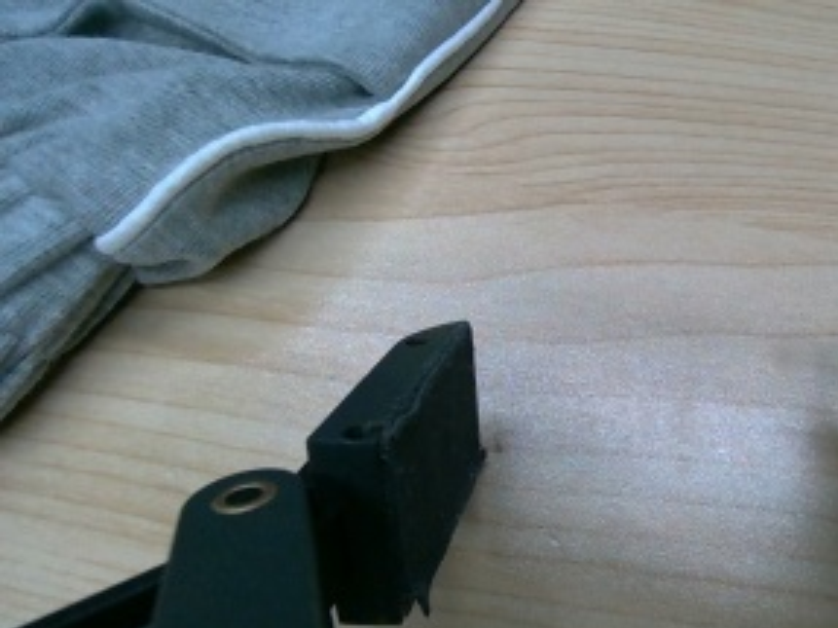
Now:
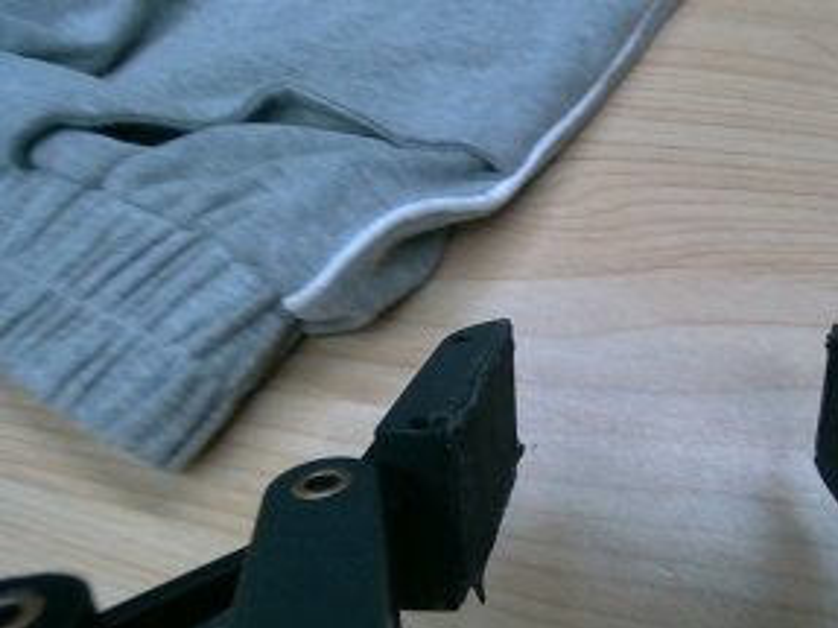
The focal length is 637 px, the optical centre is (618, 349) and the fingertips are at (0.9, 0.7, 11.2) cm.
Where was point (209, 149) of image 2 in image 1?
[12, 65]
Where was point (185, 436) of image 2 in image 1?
out of view
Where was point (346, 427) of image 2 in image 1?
[188, 391]
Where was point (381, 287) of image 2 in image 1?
[224, 226]
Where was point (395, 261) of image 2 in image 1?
[244, 196]
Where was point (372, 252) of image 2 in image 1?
[204, 183]
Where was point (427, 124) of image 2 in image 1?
[291, 42]
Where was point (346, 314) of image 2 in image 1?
[178, 257]
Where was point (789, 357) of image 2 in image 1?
[700, 298]
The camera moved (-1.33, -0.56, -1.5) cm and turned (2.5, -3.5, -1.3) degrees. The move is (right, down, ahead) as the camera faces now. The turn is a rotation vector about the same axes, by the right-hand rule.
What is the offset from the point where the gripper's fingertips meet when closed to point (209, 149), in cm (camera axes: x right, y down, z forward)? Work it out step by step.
In image 1: (12, 65)
Lens distortion: small
Without the rotation = (12, 65) rotated by (-2.5, 3.5, 1.3) degrees = (98, 99)
Shift in x = 98 - 209 = -111 px
Pixels from centre = 98 - 618 = -520 px
Depth = (focal length * move right - pixels from centre * move ahead) / shift = (637 * (-1.33) - (-520) * (-1.5)) / (-111) = (-847.21 - 780) / (-111) = -1627.21 / (-111) = 14.7 cm
Right of the camera = (x - centre x) * depth / focal length = (209 - 618) * 14.7 / 637 = -9.4 cm
Down from the camera = (y - centre y) * depth / focal length = (149 - 349) * 14.7 / 637 = -4.6 cm
Offset = (right, down, depth) - fingertips = (-9.4, -4.6, 14.7) - (0.9, 0.7, 11.2) = (-10.3, -5.3, 3.5) cm
Would the fingertips close on that exact spot? no
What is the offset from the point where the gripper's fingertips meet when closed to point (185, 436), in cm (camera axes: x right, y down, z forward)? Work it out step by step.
In image 1: out of view, so can't triangulate
Depth by eye ≈ 12.0 cm
Right of the camera = (x - centre x) * depth / focal length = (185 - 618) * 12.0 / 637 = -8.2 cm
Down from the camera = (y - centre y) * depth / focal length = (436 - 349) * 12.0 / 637 = 1.6 cm
Offset = (right, down, depth) - fingertips = (-8.2, 1.6, 12.0) - (0.9, 0.7, 11.2) = (-9.1, 0.9, 0.8) cm
Would the fingertips close on that exact spot? no
